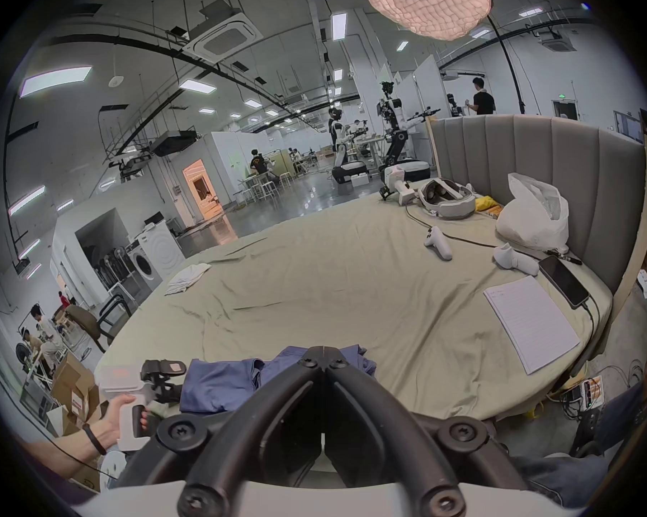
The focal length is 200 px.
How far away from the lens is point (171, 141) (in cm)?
474.8

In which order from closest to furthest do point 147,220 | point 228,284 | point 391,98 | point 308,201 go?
1. point 228,284
2. point 391,98
3. point 308,201
4. point 147,220

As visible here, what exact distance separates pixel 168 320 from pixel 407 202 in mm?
1170

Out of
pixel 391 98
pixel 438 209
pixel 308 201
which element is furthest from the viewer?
pixel 308 201

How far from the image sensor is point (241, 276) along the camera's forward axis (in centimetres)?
77.5

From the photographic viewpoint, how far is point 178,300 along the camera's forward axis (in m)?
0.783

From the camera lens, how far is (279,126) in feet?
21.571

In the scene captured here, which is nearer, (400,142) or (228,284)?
(228,284)

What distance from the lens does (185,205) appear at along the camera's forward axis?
6722 millimetres

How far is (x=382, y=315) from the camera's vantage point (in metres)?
0.407

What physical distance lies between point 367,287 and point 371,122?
6.216 m

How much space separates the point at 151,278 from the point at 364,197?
119.68 inches

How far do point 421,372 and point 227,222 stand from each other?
5.538 m

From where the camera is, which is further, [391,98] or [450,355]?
[391,98]

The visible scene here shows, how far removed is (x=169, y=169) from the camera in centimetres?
599.1

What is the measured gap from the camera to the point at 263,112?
6.382m

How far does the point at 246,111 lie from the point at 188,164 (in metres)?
3.040

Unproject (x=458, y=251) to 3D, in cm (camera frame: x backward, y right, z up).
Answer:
(-48.4, 37.4, 1.9)

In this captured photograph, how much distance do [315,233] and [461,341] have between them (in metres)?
0.723

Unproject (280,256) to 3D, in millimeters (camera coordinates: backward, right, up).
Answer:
(-806, -172, 9)

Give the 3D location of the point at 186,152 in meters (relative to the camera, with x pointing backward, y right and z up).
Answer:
(-5.927, -5.206, 4.036)

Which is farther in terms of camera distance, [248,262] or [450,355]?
[248,262]

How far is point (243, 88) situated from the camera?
18.152 feet
